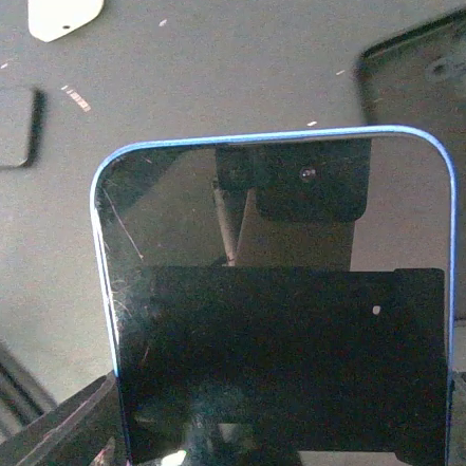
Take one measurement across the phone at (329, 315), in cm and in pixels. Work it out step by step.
Real size ≈ 7.1 cm
Edges: (108, 319), (452, 313)
Size in pixels = √((452 - 108)² + (319 - 313)²) = 344 px
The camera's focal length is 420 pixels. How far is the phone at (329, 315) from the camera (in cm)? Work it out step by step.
Distance = focal length · real size / size in pixels = 420 · 7.1 / 344 = 8.7 cm
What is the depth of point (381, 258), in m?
0.082
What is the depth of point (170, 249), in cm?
8.5
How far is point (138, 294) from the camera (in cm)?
8.7
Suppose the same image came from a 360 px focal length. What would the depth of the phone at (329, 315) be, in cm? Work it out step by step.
Distance = focal length · real size / size in pixels = 360 · 7.1 / 344 = 7.4 cm
